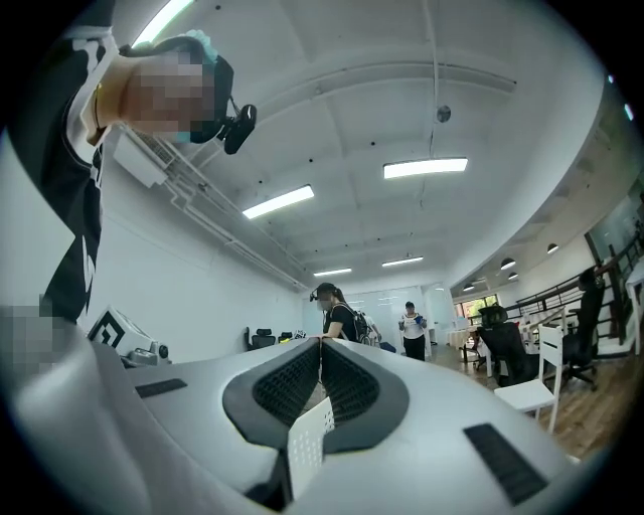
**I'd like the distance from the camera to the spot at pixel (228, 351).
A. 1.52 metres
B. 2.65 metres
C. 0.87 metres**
B

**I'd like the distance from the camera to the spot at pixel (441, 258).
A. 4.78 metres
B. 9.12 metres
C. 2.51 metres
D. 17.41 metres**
A

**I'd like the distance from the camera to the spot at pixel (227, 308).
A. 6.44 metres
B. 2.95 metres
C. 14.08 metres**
B

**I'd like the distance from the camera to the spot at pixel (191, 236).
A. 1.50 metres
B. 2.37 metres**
B

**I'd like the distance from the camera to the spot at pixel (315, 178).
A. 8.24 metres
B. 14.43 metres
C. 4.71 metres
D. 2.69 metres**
D

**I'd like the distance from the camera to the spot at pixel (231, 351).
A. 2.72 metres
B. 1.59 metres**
A

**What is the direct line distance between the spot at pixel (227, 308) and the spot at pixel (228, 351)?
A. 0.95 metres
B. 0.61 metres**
A

